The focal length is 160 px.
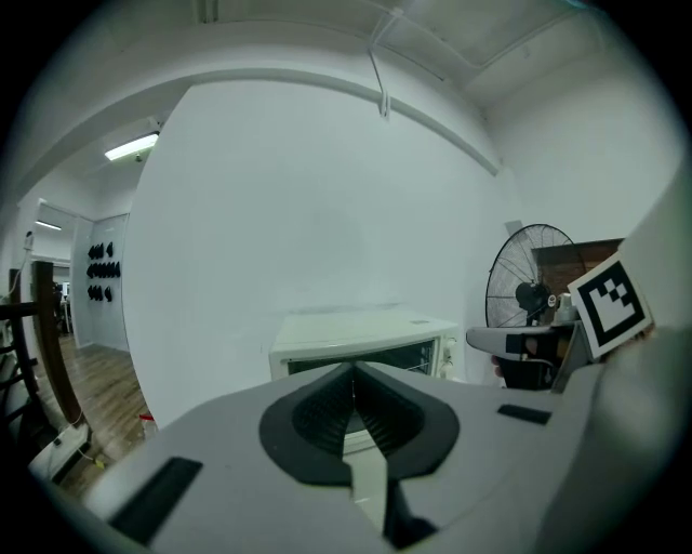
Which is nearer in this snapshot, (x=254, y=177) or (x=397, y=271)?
(x=254, y=177)

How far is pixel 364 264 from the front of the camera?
56.8 cm

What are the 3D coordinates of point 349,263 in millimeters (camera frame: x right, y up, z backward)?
(6, 58, -549)

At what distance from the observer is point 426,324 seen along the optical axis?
377 millimetres

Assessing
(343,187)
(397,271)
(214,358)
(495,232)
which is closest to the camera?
(214,358)

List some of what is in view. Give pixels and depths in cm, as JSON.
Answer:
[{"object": "oven", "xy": [362, 344], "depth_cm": 28.0}]

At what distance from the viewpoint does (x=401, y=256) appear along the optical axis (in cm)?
62.3

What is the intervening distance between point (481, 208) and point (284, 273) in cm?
126.3

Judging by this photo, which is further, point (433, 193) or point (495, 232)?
point (495, 232)

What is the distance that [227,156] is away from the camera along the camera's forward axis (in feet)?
1.319

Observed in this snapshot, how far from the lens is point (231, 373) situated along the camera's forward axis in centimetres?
41.0

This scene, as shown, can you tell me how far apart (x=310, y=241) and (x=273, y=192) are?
20.8cm

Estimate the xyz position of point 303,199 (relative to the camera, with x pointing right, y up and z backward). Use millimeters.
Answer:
(-148, 268, -496)

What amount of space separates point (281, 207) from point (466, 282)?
940mm

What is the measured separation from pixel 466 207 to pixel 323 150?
2.795 feet

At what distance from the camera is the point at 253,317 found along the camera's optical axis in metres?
0.443

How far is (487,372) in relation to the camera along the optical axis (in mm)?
902

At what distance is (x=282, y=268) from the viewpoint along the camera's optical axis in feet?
1.559
